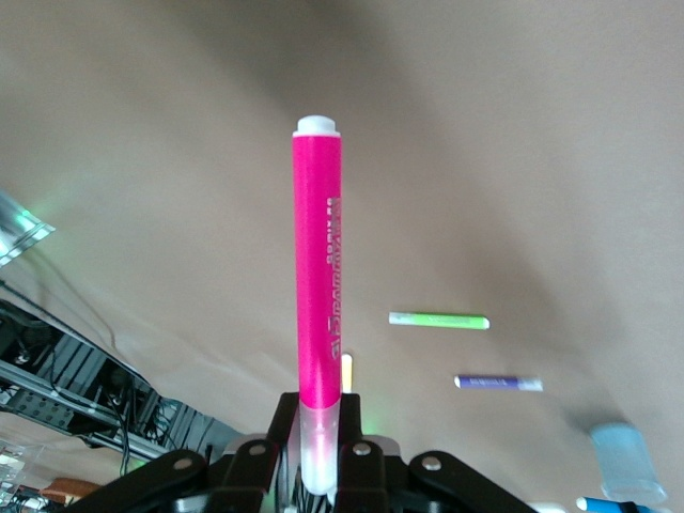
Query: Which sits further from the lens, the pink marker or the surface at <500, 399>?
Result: the surface at <500, 399>
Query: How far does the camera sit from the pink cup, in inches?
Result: not visible
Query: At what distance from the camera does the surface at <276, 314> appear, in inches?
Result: approx. 24.5 inches
